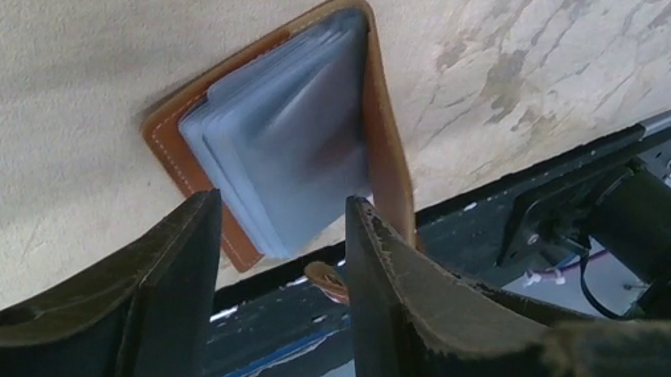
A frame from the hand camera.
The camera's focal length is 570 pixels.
**Are my fingertips within 0.05 m of the card holder at (387, 166)? True or false?**
false

